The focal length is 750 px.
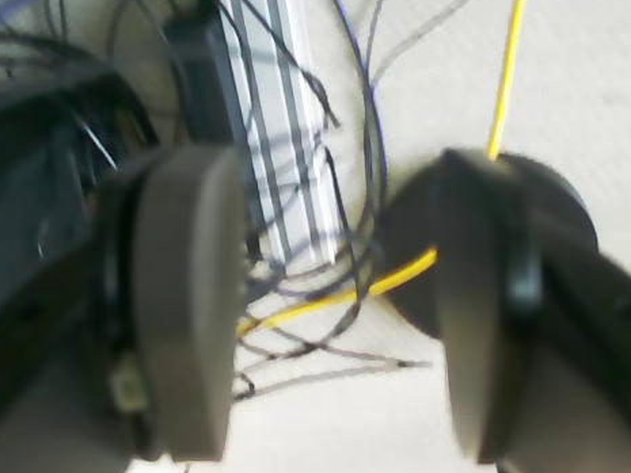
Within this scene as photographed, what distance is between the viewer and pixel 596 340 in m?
0.078

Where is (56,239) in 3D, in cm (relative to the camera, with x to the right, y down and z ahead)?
(-21.7, 0.2, 62.8)

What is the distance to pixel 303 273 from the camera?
0.768 meters

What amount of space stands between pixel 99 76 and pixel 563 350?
677 mm

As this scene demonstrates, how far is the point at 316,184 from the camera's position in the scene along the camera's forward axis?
710 millimetres

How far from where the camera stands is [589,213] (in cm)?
71.7

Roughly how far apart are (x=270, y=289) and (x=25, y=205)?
0.267 meters

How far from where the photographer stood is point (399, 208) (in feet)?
2.371

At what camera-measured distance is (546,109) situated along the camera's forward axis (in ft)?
2.199

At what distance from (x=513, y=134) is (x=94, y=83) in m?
0.396

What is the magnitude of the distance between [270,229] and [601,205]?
320 millimetres

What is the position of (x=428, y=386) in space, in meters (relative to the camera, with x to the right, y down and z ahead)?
(0.131, 0.175, 0.863)

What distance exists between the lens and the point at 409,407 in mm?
881

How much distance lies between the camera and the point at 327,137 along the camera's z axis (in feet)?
2.305

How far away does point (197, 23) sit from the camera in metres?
0.647

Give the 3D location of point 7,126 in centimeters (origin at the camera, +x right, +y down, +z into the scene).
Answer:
(-26.2, -9.3, 63.9)
